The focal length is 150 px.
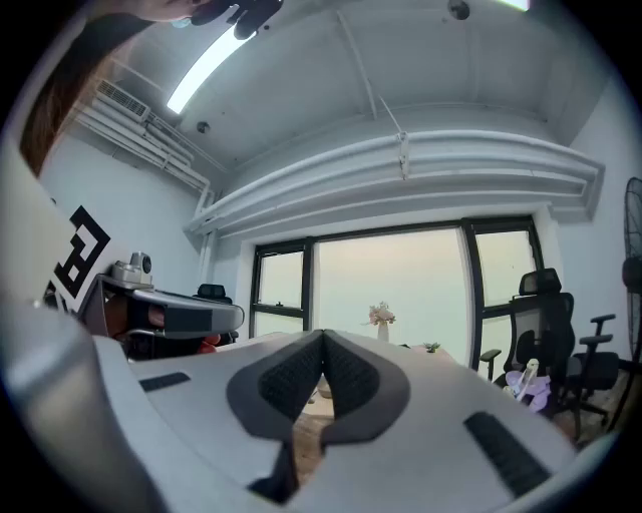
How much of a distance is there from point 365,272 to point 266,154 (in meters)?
2.267

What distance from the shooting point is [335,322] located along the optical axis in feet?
5.102

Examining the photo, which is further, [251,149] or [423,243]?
[251,149]

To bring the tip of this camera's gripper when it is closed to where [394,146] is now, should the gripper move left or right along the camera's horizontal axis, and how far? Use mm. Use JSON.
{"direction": "right", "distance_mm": 441}

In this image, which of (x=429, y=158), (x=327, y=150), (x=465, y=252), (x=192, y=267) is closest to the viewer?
(x=429, y=158)

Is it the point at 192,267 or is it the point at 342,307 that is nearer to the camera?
the point at 342,307

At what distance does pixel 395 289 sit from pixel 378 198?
874 millimetres

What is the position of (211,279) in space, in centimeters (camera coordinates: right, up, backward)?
(-184.5, -37.4, -209.2)

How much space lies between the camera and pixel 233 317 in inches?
5.19

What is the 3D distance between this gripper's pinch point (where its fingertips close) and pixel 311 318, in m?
1.639

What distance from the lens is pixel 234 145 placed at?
6.093 ft

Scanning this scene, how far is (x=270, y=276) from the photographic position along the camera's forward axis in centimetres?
204.4

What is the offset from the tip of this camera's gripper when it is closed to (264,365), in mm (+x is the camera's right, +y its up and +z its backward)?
(-22, 0, 46)

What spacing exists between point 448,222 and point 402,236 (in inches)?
19.34

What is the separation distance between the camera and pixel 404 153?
0.804 metres

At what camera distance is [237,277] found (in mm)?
1855

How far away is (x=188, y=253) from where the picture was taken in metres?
1.944

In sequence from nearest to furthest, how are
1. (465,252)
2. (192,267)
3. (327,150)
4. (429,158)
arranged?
(429,158) → (465,252) → (327,150) → (192,267)

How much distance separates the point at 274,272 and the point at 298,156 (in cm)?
156.3

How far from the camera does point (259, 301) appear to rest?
2029mm

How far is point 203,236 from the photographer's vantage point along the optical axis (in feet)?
7.178

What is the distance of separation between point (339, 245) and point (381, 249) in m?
0.475

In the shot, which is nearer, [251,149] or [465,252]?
[465,252]

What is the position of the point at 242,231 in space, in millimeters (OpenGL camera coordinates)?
(-1188, 344, -1990)

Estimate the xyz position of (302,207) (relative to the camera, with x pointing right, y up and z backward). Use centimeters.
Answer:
(-24.8, 52.4, -159.1)

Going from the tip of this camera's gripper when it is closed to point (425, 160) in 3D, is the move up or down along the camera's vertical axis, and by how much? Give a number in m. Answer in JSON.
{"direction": "up", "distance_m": 0.729}

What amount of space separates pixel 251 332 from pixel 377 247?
79.83 inches
